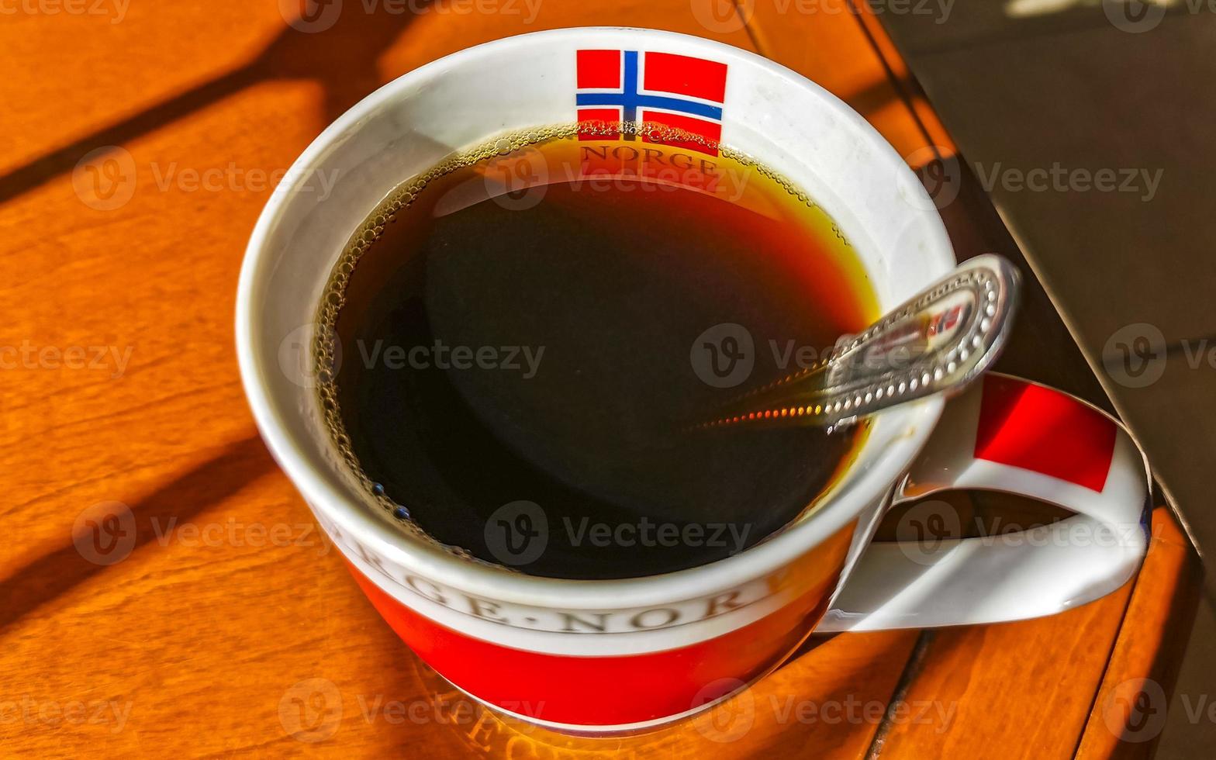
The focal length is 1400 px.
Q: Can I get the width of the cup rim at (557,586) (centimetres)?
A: About 7.2 cm.
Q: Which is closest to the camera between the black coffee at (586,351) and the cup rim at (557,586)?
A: Should be the cup rim.
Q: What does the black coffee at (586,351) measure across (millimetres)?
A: Around 81 mm, I'd say.
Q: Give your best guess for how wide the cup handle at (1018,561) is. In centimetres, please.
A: Something like 3.0 cm.
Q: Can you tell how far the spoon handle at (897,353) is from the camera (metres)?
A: I'd say 0.168 m.
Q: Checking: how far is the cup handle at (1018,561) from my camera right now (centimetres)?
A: Close to 19.0 cm.
